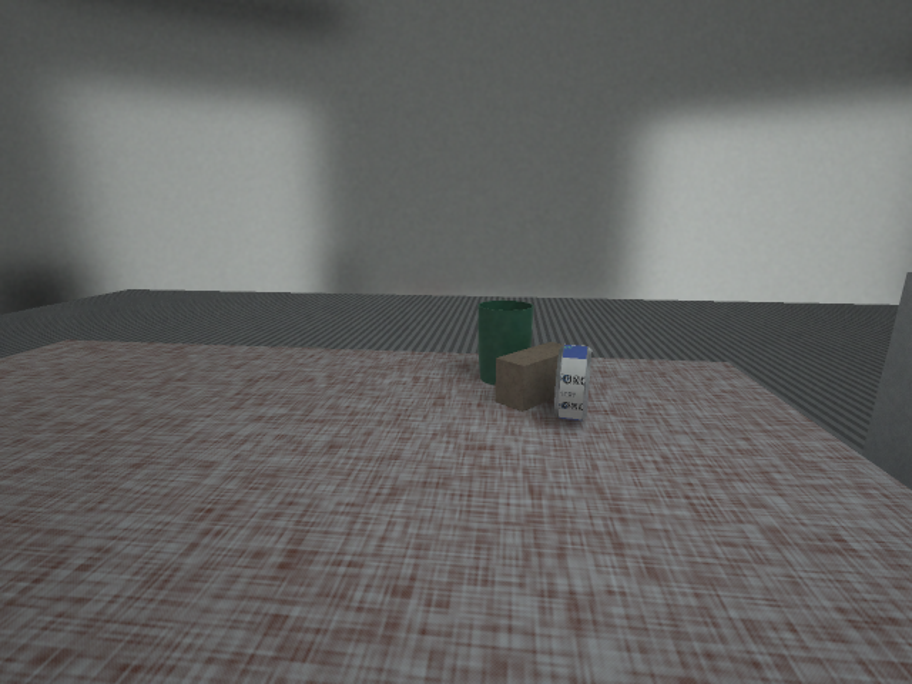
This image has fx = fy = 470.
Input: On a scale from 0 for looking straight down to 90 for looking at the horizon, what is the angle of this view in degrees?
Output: 75
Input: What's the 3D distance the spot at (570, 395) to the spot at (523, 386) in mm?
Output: 68
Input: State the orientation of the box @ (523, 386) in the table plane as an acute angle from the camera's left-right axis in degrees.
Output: 43
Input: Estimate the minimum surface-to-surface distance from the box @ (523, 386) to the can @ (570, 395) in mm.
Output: 12
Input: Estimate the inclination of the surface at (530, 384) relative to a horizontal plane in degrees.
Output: 90
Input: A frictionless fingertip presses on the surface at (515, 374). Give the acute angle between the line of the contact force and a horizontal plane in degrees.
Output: 0
